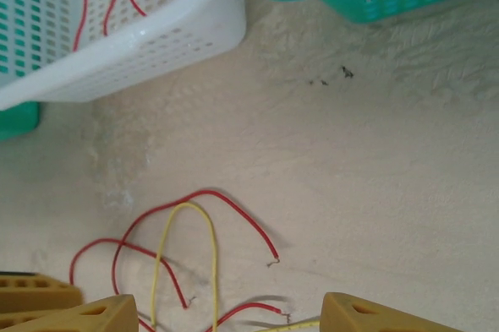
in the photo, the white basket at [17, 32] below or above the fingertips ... above
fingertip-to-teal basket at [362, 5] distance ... 18.2 centimeters
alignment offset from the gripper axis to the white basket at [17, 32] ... 20.2 centimeters to the left, 6.4 centimeters up
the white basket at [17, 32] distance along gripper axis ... 27.4 centimeters
